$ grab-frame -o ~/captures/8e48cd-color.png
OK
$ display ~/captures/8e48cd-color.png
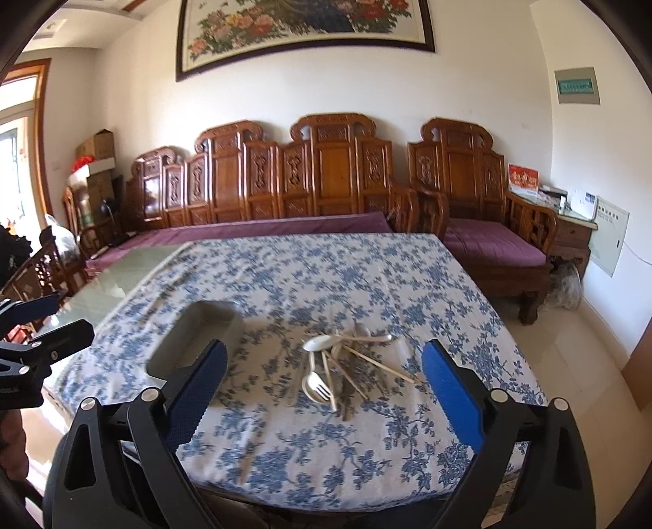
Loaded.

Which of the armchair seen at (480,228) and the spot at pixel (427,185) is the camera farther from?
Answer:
the spot at pixel (427,185)
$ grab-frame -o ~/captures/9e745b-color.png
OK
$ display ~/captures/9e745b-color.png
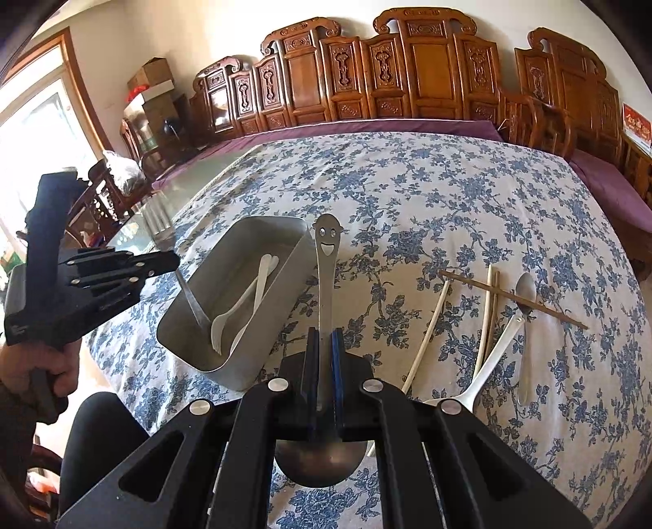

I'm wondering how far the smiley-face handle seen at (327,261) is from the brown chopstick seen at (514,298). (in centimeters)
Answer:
22.2 cm
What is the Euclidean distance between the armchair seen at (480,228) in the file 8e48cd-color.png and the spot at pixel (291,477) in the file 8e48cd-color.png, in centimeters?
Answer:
141.9 cm
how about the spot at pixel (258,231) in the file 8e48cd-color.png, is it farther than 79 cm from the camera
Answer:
yes
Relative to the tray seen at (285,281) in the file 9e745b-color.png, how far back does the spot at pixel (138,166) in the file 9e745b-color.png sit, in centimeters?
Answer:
116.1 cm
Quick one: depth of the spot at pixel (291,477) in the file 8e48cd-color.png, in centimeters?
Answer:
22.7 cm
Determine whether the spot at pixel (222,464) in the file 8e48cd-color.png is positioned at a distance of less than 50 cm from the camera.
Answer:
yes
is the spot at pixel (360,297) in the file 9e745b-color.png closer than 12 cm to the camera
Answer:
no
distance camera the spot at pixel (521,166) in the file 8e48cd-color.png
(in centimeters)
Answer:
122.9 cm
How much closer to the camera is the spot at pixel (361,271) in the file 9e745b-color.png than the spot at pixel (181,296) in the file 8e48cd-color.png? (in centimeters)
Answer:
29.4 cm
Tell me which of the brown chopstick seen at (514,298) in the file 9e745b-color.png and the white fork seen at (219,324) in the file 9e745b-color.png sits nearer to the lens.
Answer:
the brown chopstick
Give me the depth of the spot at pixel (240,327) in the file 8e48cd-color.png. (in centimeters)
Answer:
45.3 cm
